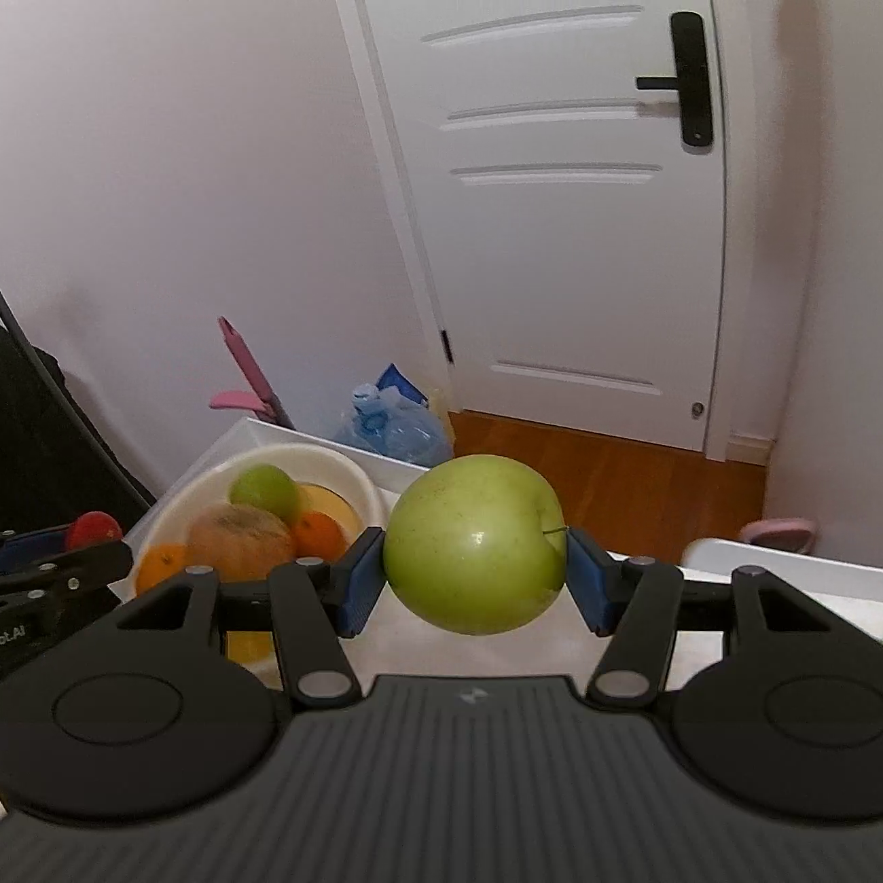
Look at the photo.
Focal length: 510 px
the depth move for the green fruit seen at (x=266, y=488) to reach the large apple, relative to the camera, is closer
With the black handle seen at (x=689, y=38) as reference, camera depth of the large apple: closer.
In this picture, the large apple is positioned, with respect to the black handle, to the left.
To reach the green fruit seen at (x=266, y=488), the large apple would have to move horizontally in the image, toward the left.
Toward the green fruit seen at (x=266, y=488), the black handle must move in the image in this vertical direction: down.
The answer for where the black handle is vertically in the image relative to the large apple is up.
